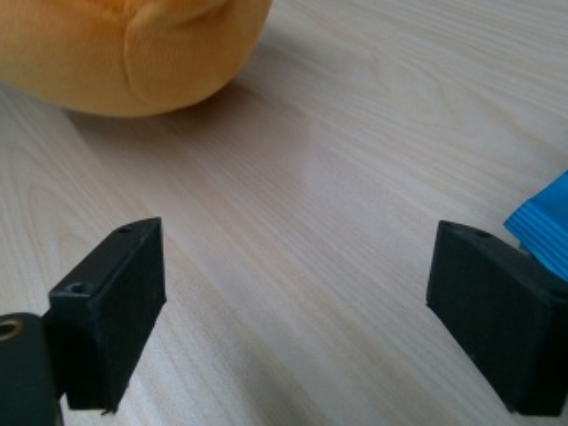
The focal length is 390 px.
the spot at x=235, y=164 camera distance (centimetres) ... 18.1
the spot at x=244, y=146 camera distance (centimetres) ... 18.7
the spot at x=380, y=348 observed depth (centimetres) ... 12.7
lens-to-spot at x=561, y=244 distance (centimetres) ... 11.4
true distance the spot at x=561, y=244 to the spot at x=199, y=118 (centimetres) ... 16.3
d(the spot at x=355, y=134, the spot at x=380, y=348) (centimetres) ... 9.8
